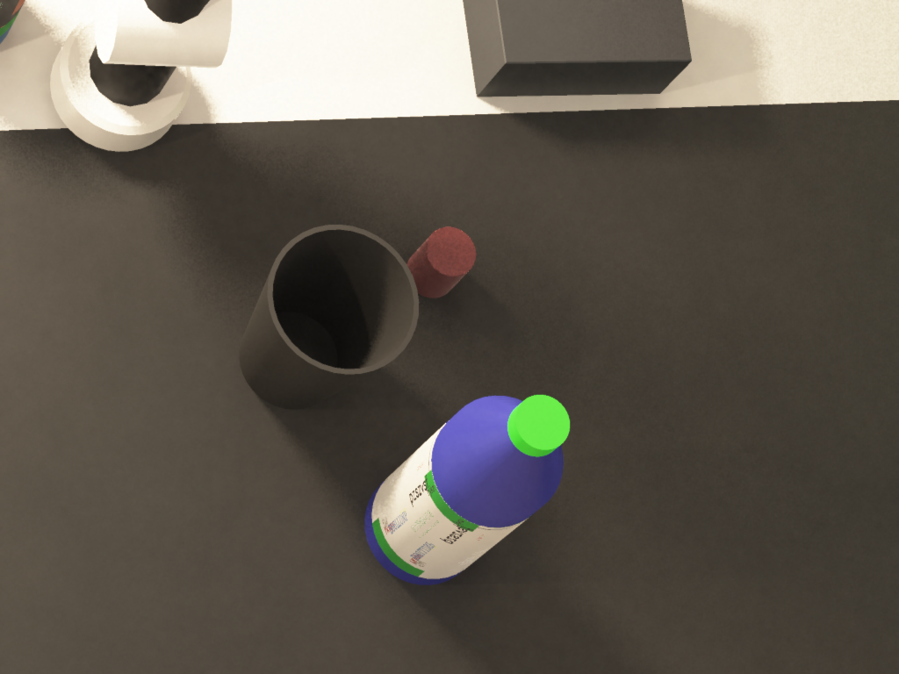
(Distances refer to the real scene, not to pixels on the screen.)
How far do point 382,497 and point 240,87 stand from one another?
0.267 meters

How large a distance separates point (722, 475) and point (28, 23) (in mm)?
486

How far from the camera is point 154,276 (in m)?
2.164

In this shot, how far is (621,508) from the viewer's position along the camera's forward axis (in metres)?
2.209

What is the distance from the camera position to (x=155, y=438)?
213.5 cm

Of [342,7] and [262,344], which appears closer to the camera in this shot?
[262,344]

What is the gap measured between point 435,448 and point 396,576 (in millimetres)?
140

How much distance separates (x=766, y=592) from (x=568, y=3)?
0.367m

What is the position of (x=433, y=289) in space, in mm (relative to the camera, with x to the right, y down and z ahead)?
(-9, -28, 2198)

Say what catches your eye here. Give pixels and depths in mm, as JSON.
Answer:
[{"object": "bottle", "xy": [467, 487], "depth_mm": 2013}]

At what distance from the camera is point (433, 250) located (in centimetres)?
217.8

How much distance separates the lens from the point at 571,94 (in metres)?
2.280

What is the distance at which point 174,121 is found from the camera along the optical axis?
7.189 ft

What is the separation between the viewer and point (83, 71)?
2.151 meters

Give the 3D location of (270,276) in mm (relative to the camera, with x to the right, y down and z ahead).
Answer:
(-98, -33, 2064)

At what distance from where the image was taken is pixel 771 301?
7.483 ft
